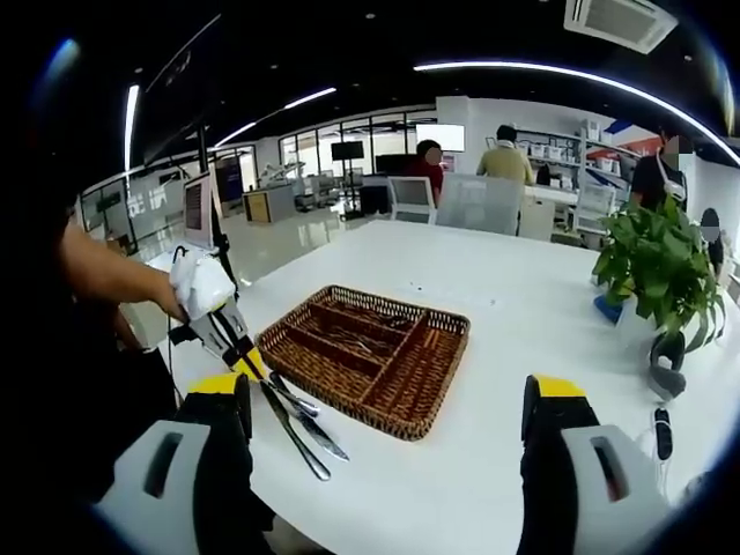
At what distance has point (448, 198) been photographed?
1.321 meters

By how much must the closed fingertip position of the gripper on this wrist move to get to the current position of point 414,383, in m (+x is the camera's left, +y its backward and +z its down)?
(-0.042, -0.249, 0.133)

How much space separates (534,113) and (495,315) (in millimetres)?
5162

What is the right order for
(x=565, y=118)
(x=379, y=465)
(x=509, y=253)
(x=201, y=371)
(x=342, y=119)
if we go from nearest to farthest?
(x=379, y=465) → (x=201, y=371) → (x=509, y=253) → (x=565, y=118) → (x=342, y=119)

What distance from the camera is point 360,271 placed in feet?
2.594

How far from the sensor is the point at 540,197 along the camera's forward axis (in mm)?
2379

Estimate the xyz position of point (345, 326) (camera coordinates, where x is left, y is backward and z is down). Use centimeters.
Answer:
(8.0, -50.7, 11.9)

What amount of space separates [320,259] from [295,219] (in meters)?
4.775

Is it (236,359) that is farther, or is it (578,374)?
(578,374)

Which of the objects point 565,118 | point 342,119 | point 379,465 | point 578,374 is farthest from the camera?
point 342,119

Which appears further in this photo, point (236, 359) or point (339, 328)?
point (339, 328)

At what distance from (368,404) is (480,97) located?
556.9cm

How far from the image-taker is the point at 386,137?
5291mm

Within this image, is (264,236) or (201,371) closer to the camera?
(201,371)

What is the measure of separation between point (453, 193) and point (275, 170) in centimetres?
518.6

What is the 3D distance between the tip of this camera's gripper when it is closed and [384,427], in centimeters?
23.2

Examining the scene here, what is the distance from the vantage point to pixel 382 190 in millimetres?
4710

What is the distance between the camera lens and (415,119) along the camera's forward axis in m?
4.918

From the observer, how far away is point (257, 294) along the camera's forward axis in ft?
2.259

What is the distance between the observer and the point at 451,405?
0.335m

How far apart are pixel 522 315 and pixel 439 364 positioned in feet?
0.997

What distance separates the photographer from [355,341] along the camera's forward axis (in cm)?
47.5

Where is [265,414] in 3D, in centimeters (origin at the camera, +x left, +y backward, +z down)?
(19.2, -31.5, 23.5)

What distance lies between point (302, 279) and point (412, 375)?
0.509 m

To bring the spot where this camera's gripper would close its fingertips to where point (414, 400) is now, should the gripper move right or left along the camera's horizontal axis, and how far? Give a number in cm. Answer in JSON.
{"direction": "right", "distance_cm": 3.9}

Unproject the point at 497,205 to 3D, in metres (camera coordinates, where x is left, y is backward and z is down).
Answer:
(-0.608, -1.157, -0.348)

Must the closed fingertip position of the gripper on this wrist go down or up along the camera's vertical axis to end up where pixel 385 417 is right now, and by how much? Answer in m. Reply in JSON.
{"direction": "down", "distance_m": 0.138}
